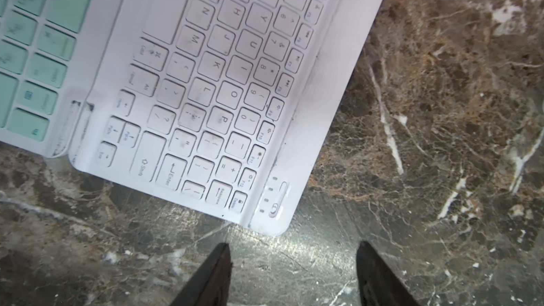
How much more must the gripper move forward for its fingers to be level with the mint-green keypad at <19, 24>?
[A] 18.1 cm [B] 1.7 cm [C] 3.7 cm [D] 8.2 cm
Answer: D
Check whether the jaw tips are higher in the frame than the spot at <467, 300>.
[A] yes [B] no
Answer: A
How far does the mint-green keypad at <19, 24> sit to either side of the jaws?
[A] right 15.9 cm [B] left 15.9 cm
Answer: B
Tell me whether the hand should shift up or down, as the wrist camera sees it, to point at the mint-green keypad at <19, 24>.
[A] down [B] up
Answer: B
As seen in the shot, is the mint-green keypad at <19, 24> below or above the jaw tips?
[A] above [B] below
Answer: A
